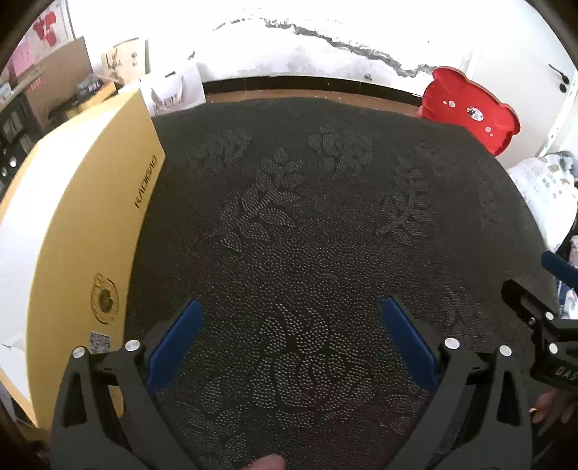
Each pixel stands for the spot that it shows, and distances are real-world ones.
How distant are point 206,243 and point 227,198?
0.054 metres

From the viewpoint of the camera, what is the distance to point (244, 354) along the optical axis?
14.7cm

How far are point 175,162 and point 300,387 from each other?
0.281 m

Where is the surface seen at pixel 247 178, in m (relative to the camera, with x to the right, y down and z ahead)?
(-0.046, -0.062, 0.234)

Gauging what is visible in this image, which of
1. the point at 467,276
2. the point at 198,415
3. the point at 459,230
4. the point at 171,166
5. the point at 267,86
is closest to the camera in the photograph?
the point at 198,415

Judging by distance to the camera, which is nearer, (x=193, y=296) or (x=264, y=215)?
(x=193, y=296)

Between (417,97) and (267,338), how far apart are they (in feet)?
6.164

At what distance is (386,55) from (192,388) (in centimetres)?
175.8

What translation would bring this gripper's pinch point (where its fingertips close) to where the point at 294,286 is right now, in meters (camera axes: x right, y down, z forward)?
(0.004, 0.007, 0.046)

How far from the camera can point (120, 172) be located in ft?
0.497

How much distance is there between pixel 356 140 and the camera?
0.278m

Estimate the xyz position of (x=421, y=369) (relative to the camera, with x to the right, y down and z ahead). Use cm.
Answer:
(5.2, 5.3, 6.4)

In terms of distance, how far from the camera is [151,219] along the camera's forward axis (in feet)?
0.666

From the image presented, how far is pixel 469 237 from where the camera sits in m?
0.207

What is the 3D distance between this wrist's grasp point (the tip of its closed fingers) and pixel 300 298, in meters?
0.045

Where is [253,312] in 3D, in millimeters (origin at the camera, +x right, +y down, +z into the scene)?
(-29, 61, 164)

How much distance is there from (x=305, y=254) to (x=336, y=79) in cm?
150.5

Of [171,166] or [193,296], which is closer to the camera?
[193,296]

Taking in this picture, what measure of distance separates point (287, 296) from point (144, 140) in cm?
22.1

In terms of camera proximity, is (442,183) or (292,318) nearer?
(292,318)

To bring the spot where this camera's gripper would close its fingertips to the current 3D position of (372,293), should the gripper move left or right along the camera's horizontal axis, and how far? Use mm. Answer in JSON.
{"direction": "right", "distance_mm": 71}

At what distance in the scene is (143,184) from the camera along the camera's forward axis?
0.198 meters

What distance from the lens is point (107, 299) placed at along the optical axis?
127mm

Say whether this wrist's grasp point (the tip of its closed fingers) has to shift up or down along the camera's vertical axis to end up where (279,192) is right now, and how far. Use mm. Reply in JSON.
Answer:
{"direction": "up", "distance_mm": 78}

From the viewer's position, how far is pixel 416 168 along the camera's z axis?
0.853 feet

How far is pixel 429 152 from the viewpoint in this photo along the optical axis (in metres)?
0.285

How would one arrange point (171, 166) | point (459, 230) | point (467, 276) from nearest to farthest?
point (467, 276) < point (459, 230) < point (171, 166)
